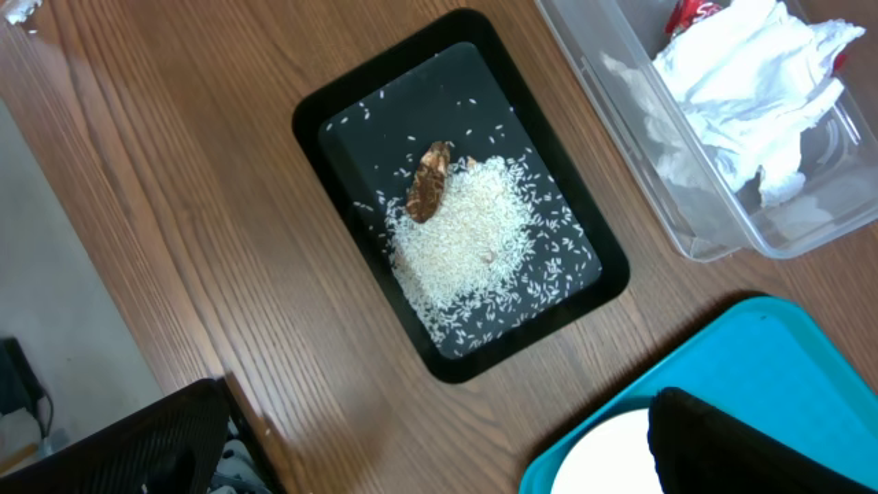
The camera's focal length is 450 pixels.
Please find the distance between the brown food scrap at 428,187 and the gripper's fingertips. (Unit: inches)
It measures 12.0 in.
